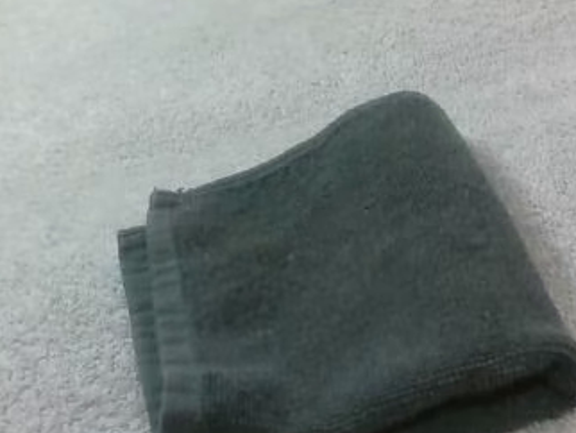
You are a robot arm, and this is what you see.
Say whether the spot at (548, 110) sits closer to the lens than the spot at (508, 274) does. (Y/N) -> N.
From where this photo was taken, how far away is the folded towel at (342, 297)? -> 38.3 cm.
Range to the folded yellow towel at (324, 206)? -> The camera can't see the folded yellow towel from here.
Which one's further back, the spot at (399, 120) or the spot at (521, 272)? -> The spot at (399, 120).
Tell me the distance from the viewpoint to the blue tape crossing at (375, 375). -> The camera can't see the blue tape crossing from here.
